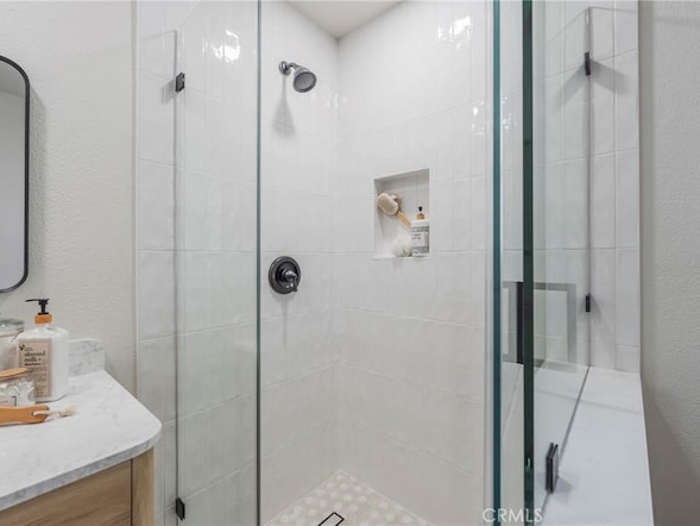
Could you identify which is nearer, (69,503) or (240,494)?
(69,503)

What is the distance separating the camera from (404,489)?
4.92ft

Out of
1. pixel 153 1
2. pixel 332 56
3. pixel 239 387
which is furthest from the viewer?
pixel 332 56

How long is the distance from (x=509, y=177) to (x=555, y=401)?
42 cm

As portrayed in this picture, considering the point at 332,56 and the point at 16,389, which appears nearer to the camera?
the point at 16,389

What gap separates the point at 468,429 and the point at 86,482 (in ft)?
4.12

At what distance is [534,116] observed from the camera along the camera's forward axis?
0.42 m

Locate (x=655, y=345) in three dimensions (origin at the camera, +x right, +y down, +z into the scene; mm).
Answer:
(965, 262, 1085)

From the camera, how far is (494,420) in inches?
11.7

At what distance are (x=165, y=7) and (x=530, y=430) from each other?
1.40 meters

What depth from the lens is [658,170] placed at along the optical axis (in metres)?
1.07

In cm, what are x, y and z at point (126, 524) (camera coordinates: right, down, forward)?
(-34, 40, 49)

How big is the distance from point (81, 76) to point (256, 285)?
741 mm

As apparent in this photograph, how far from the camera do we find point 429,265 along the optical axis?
143cm

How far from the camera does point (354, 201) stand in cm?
167

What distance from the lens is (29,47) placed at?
30.3 inches

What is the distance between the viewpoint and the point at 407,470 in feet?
4.90

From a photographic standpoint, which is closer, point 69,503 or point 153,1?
point 69,503

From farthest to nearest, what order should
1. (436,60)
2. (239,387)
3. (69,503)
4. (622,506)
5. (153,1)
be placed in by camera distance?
1. (436,60)
2. (153,1)
3. (239,387)
4. (622,506)
5. (69,503)

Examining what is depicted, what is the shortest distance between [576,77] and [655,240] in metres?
0.57

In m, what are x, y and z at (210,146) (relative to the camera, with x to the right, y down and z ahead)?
(-0.40, -0.33, 0.93)

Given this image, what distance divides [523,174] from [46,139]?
106 cm

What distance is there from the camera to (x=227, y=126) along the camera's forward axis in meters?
0.86
